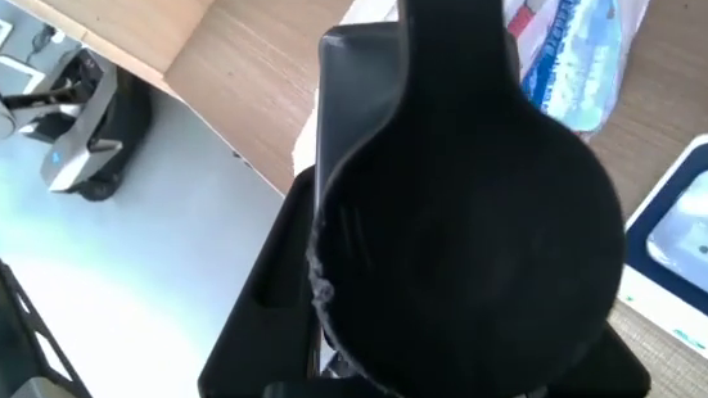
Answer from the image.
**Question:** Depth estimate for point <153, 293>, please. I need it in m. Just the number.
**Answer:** 1.455

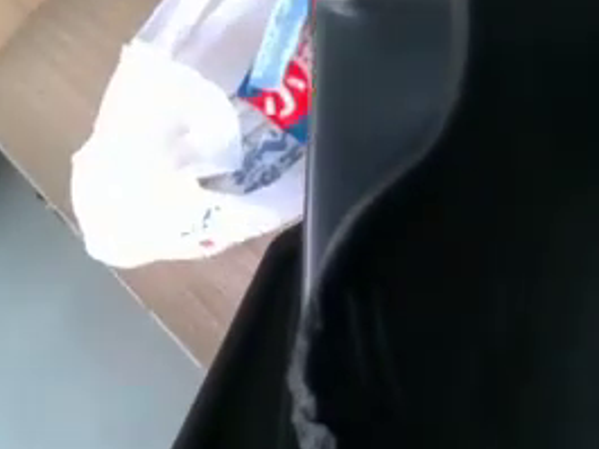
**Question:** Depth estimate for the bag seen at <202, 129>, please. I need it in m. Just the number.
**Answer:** 0.539

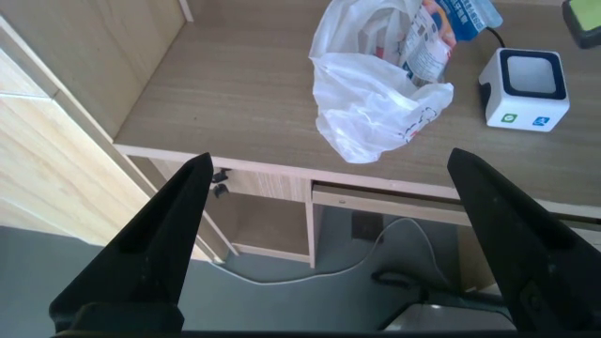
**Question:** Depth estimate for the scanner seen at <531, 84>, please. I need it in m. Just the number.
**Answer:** 0.436

